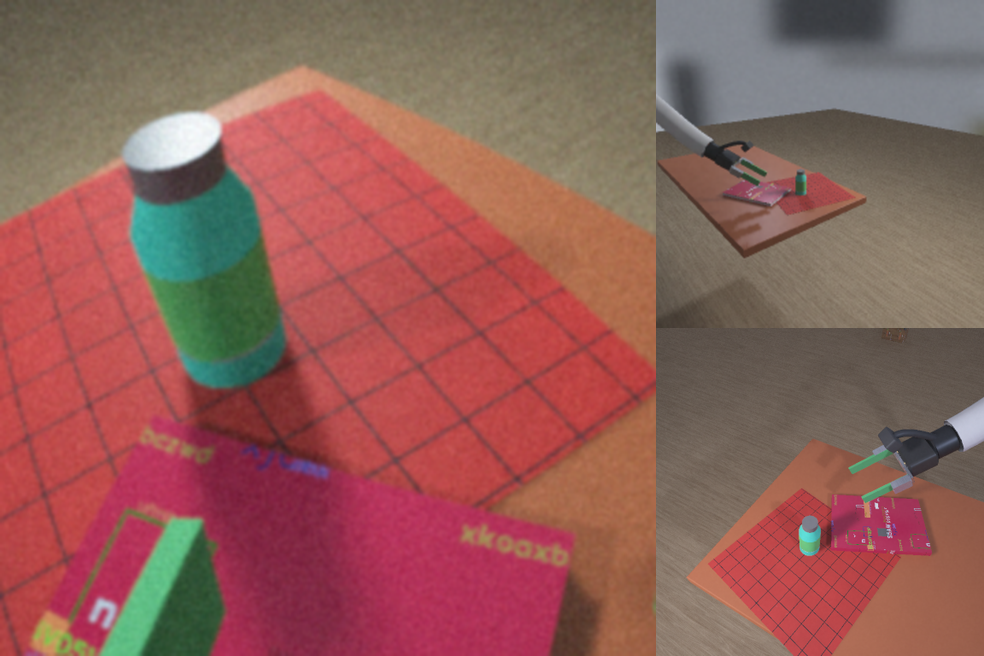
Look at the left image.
Operator: Give me the depth of the bottle near <204, 252>.
Robot: It's roughly 194 millimetres from the lens.
Operator: How far away from the viewer does the point at <445, 104> sit?
Robot: Looks like 1646 millimetres.
Operator: Estimate how far from the lens the point at <255, 121> is.
Robot: It's roughly 371 millimetres from the lens.
Operator: Can you tell if the point at <275, 600> is closer to the camera than the point at <210, 361>? Reply YES or NO.
Robot: YES
